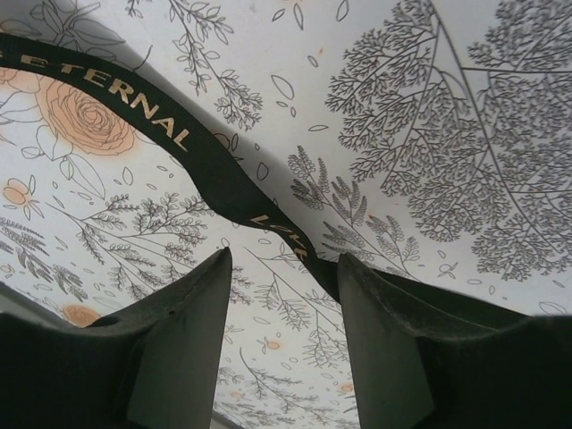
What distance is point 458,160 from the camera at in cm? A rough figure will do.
14 centimetres
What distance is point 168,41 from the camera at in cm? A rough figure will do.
12 centimetres
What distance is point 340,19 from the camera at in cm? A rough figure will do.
11 centimetres
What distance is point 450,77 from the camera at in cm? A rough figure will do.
12 centimetres
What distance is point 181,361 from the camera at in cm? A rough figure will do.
8 centimetres
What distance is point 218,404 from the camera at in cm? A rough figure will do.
31 centimetres
